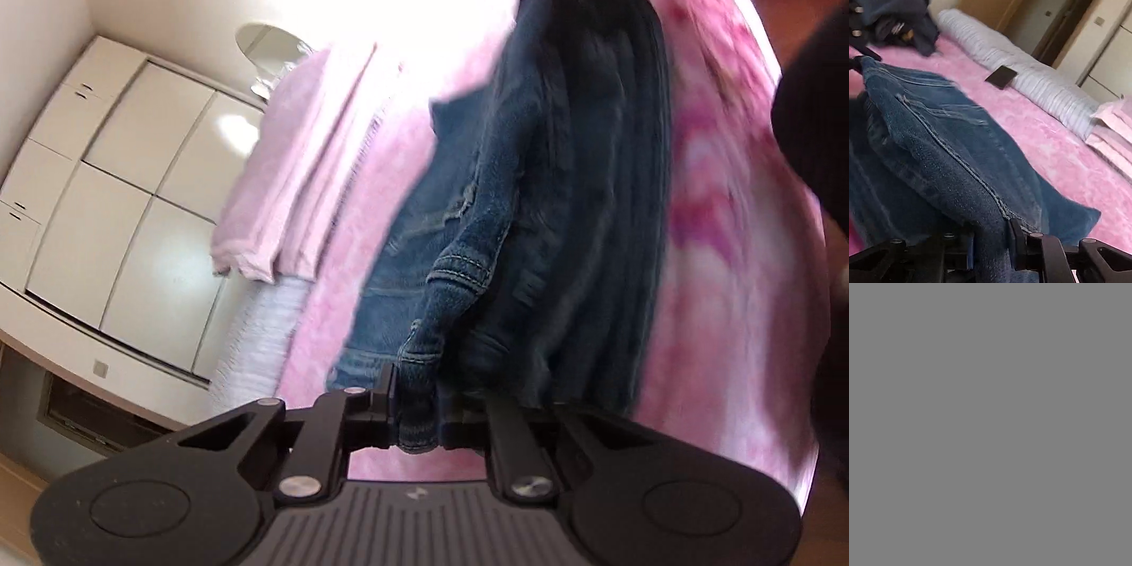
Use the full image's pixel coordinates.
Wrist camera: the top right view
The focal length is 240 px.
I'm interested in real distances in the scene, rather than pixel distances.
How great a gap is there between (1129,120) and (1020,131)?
409 mm

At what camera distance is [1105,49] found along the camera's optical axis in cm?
172.2

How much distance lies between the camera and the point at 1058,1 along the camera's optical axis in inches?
91.32

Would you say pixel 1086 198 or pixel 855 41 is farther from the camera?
pixel 1086 198

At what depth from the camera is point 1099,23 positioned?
66.20 inches

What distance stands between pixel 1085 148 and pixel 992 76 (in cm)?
40.8

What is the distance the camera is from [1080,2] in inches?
86.91

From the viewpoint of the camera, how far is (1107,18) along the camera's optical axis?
64.59 inches

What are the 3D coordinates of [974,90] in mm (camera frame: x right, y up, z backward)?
(-43, 142, -644)

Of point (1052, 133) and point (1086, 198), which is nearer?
point (1086, 198)

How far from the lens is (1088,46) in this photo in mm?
1754

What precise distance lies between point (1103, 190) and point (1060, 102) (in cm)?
40.1

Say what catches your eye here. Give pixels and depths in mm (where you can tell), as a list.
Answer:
- jeans (935,143)
- bedspread (1058,143): 635 mm
- white striped pillow (1026,66): 943 mm

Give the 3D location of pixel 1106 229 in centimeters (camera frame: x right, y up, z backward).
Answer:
(21.1, -15.4, -36.6)

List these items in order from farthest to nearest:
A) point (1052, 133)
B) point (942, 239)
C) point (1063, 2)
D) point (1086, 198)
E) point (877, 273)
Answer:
1. point (1063, 2)
2. point (1052, 133)
3. point (1086, 198)
4. point (942, 239)
5. point (877, 273)

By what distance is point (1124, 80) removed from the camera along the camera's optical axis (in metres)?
1.674

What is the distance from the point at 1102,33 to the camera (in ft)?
5.525

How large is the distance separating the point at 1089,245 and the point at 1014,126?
0.490m
